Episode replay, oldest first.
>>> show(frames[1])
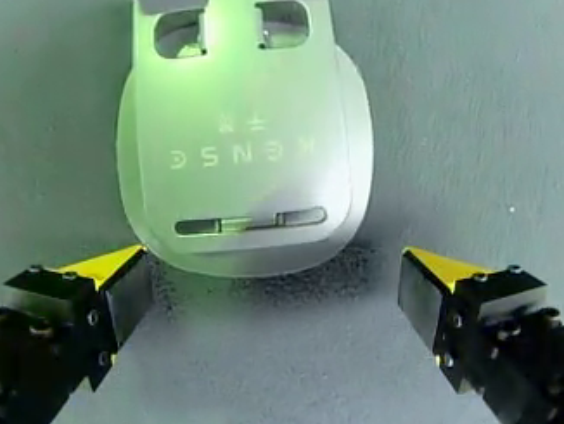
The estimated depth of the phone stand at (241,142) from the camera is 95 mm.
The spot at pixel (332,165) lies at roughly 98 mm from the camera.
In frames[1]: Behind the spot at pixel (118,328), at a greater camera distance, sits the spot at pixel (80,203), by 24 mm.
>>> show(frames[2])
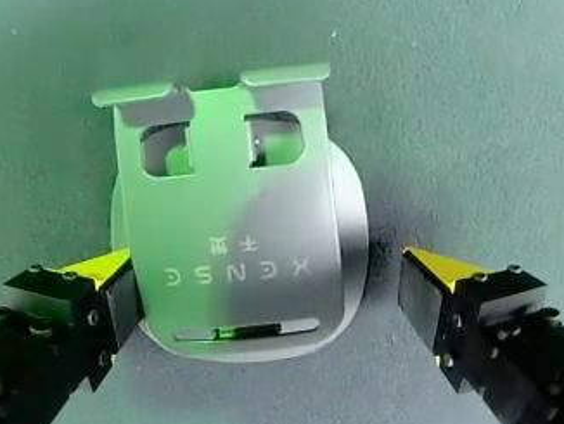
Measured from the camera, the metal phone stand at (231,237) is 97 mm away.
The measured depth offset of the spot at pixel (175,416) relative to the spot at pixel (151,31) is 25 mm.
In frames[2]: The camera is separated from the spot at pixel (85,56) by 103 mm.
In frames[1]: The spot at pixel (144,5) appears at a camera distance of 86 mm.
